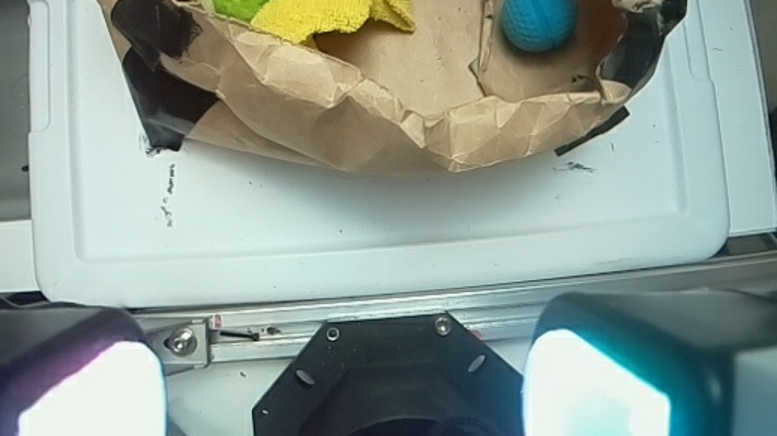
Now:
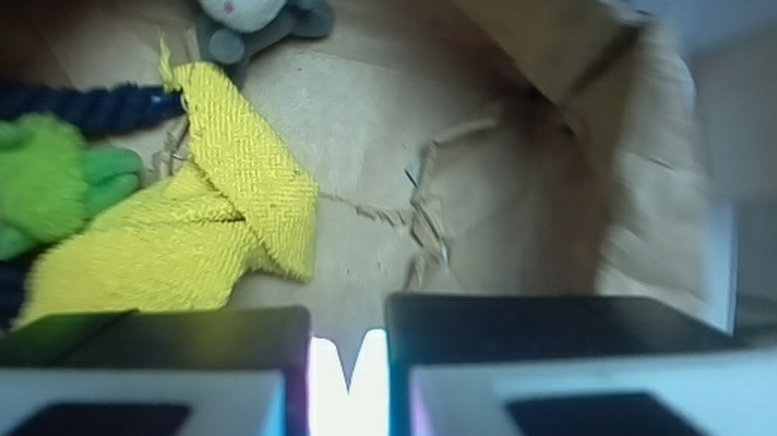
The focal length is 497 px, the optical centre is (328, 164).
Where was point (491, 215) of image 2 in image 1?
out of view
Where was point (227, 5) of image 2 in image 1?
out of view
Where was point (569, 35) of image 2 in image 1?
out of view
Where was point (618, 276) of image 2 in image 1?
out of view
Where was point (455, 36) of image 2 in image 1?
out of view
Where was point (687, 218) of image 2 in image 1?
out of view
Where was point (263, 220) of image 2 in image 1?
out of view
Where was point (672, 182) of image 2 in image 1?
out of view
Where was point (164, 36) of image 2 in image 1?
out of view
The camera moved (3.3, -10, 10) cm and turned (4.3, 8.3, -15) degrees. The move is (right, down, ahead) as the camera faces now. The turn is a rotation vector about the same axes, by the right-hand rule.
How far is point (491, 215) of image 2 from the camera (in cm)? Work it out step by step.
Match in image 1: out of view, so can't triangulate
Depth ≈ 22.8 cm
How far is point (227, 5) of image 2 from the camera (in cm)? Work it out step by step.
Match in image 1: out of view, so can't triangulate
Depth ≈ 17.2 cm
